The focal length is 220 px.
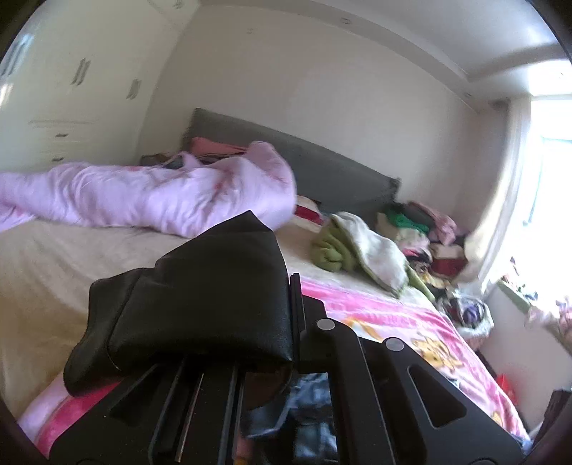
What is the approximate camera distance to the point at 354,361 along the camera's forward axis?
0.185 ft

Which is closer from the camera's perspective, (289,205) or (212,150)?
(289,205)

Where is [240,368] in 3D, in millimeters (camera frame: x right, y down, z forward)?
(-15, 45, 59)

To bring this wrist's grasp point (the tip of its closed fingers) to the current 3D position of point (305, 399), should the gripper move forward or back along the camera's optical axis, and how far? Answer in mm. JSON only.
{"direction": "forward", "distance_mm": 139}

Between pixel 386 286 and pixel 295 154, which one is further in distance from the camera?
pixel 295 154

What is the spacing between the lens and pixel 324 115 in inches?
79.08

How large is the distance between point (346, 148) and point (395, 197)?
696 mm

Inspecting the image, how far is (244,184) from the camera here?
861 millimetres

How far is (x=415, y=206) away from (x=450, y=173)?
0.94 metres

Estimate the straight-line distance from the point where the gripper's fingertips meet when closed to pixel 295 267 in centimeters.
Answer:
70.8

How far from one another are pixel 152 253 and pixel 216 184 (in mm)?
408

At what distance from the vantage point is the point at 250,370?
2.48 inches

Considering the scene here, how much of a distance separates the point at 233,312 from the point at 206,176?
2.963 ft

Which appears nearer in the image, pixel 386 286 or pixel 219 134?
pixel 386 286

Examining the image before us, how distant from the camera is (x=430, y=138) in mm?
2026

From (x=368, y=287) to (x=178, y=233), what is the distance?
2.513 feet

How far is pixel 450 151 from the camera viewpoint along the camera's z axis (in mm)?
2034

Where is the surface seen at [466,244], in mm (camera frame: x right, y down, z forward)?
(1671, 152, 1522)

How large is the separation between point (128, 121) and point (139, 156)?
0.47 meters

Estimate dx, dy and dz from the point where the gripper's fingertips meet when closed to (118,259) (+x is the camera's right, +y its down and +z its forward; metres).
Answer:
(-0.434, 0.047, 0.320)

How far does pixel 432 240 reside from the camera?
62.37 inches

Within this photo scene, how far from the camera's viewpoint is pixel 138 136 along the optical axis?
2055 mm

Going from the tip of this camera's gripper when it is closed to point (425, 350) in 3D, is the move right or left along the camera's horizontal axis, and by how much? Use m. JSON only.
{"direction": "right", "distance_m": 0.424}

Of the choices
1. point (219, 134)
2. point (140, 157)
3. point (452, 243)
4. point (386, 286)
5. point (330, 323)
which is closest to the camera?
point (330, 323)

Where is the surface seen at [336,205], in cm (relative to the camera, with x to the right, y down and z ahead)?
(46.5, -21.1, 196.8)

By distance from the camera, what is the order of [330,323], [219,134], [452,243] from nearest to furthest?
[330,323]
[452,243]
[219,134]

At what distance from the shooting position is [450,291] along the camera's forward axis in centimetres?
142.2
